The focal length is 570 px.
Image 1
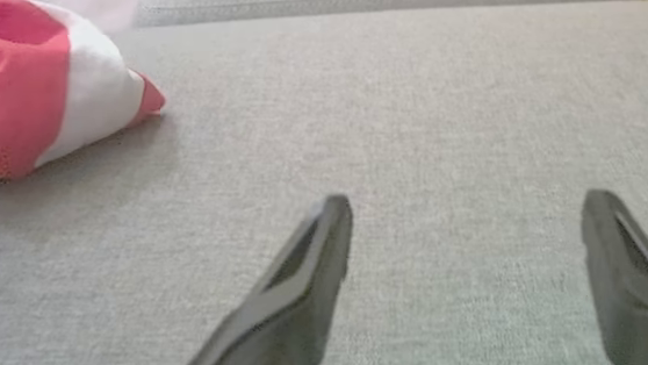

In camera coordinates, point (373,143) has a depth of 26 centimeters.
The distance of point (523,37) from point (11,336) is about 29 centimeters.
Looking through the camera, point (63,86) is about 25 centimeters away.
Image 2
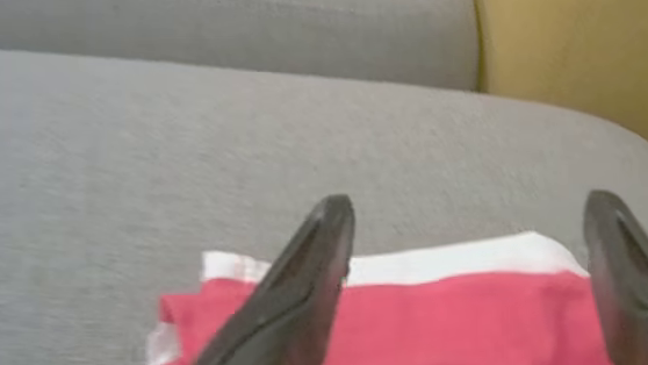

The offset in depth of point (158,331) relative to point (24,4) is -20 centimeters.
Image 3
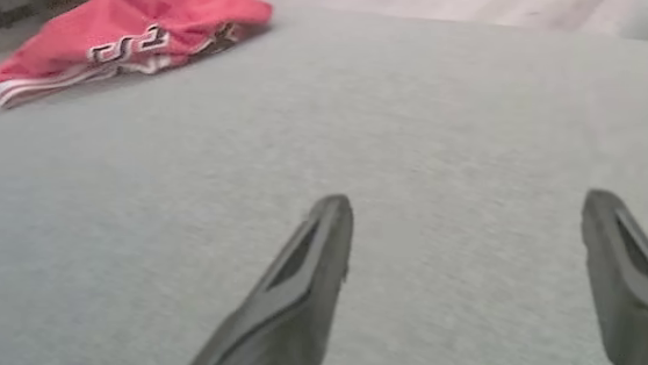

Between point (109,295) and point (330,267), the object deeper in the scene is point (109,295).
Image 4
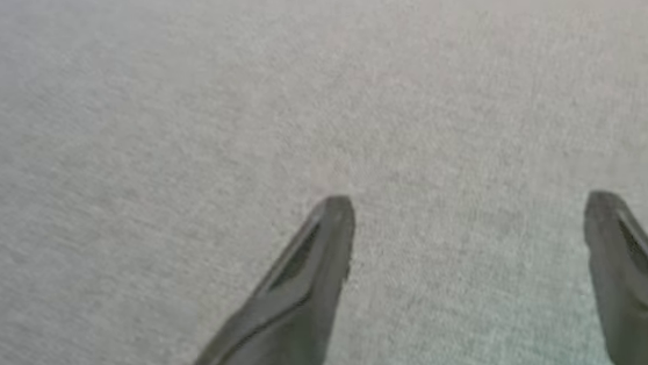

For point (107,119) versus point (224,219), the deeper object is point (107,119).
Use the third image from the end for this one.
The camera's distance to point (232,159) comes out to 29 centimeters.
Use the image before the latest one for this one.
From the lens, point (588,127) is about 29 centimeters away.
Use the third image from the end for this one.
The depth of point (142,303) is 23 centimeters.
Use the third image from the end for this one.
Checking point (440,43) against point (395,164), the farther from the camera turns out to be point (440,43).
